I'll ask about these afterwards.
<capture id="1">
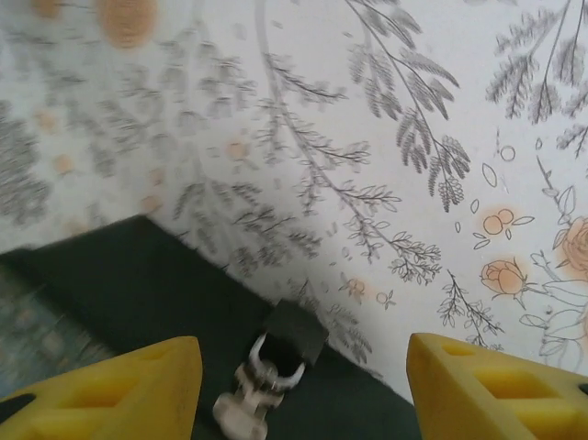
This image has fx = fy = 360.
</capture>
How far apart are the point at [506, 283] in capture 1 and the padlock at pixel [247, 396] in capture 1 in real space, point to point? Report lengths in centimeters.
13

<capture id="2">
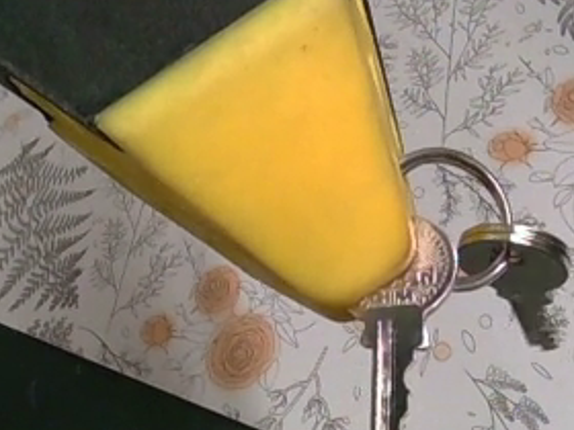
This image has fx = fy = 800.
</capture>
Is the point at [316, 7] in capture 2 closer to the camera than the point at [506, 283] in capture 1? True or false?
true

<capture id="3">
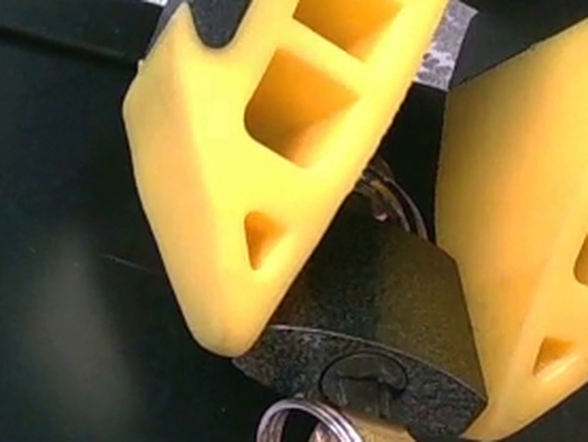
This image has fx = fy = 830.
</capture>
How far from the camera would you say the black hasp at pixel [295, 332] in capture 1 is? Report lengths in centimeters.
17

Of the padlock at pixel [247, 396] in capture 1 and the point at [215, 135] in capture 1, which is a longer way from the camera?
point at [215, 135] in capture 1

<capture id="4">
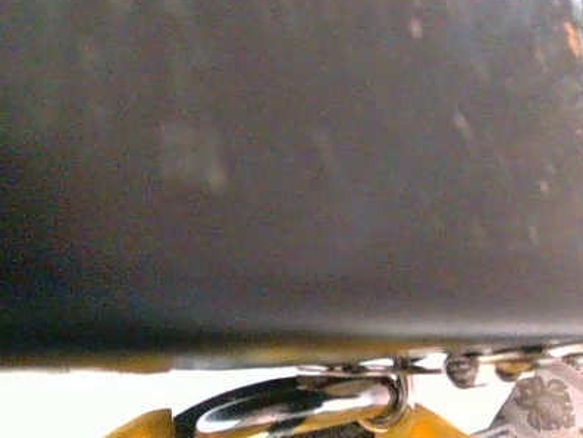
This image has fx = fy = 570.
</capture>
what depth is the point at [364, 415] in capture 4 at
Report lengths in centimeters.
8

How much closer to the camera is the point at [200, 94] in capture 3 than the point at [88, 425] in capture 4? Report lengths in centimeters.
18

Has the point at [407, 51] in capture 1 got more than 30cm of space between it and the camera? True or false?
false

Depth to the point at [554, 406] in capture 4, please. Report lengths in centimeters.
67

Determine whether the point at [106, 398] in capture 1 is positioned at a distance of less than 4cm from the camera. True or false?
false

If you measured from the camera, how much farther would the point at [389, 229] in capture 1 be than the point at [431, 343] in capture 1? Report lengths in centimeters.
10

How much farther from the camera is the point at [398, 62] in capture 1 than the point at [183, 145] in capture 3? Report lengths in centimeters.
7

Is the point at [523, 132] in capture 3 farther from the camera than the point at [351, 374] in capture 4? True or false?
true

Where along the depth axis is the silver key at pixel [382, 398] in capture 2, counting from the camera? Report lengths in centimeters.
10

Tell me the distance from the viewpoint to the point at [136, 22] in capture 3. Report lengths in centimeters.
15

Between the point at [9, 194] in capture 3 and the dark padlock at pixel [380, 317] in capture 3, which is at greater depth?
point at [9, 194] in capture 3

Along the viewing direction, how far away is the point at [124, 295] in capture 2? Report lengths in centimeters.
45

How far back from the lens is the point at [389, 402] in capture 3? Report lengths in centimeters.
10

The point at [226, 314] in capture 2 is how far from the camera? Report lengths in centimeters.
41

